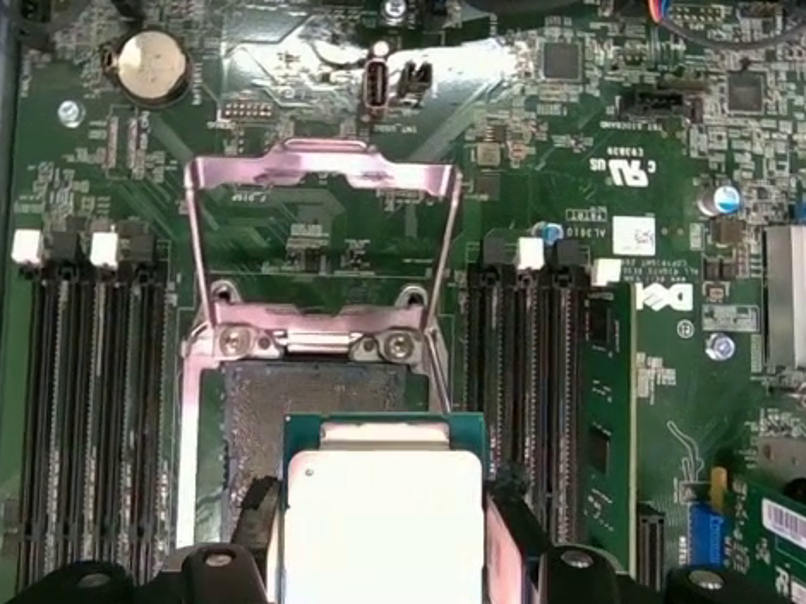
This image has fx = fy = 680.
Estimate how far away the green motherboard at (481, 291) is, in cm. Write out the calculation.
Actual span ≈ 22.5 cm
Edge pixels: (7, 291), (765, 291)
Span in pixels = 765 - 7 = 758 px
Distance = focal length × actual span / span in pixels = 680 × 22.5 / 758 = 20.2 cm
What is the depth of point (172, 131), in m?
0.20
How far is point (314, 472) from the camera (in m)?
0.14
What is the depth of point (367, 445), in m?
0.15
